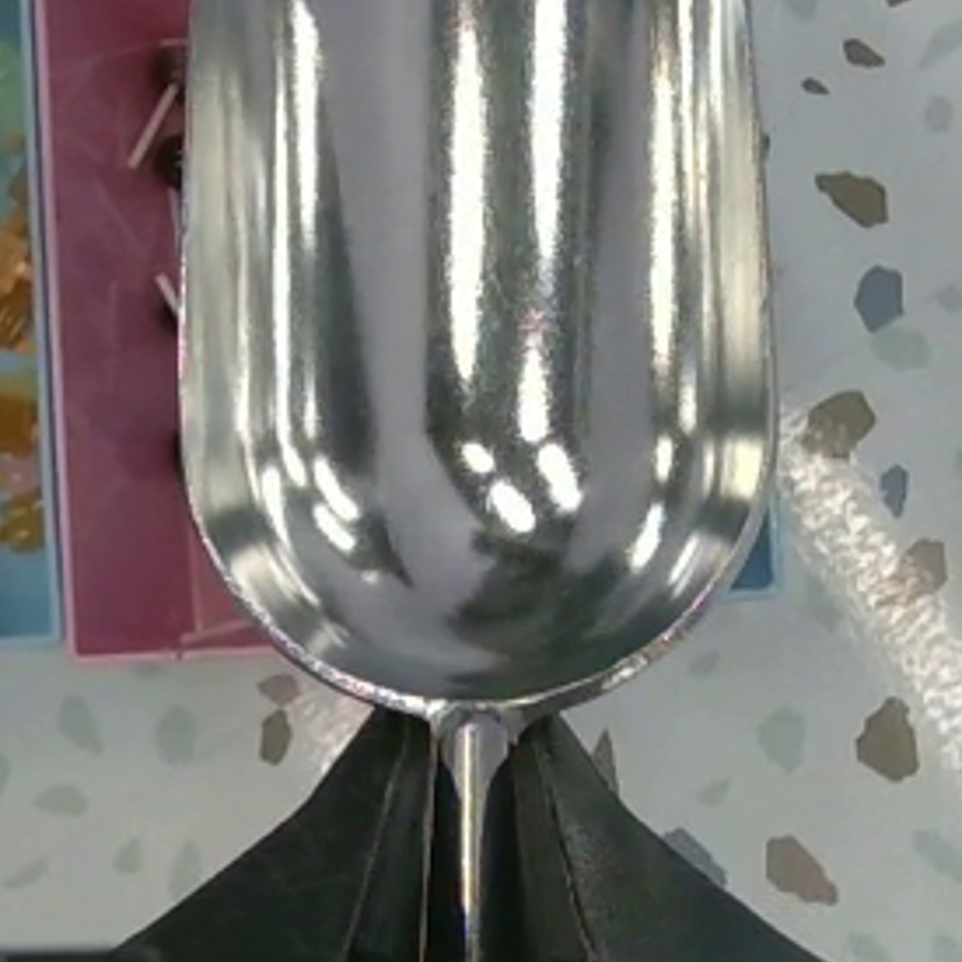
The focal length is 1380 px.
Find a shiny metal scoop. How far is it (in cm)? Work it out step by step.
Position in the image: (481, 334)
Edge pixels: (188, 242), (765, 223)
Size in the image = √((765 - 188)² + (242 - 223)²) = 577 px
True size ≈ 5.5 cm
Distance = focal length × true size / size in the image = 1380 × 5.5 / 577 = 13.2 cm
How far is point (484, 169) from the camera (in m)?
0.124
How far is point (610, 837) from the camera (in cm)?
10.3
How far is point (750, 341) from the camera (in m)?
0.129
